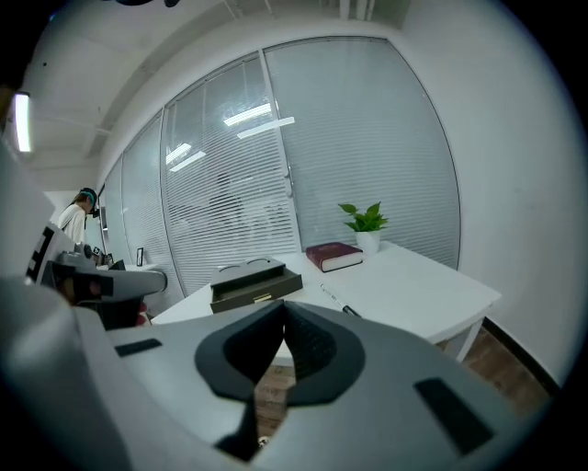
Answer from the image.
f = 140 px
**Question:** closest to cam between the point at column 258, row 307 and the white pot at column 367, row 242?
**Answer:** the point at column 258, row 307

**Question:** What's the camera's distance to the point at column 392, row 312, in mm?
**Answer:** about 200 millimetres

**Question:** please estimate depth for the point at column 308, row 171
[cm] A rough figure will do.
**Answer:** about 70 centimetres

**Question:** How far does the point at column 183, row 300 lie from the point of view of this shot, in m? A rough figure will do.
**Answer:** about 0.35 metres

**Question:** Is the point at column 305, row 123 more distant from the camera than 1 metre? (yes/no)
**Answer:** no

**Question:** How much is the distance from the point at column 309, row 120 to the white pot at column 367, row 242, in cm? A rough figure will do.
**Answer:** about 72 centimetres

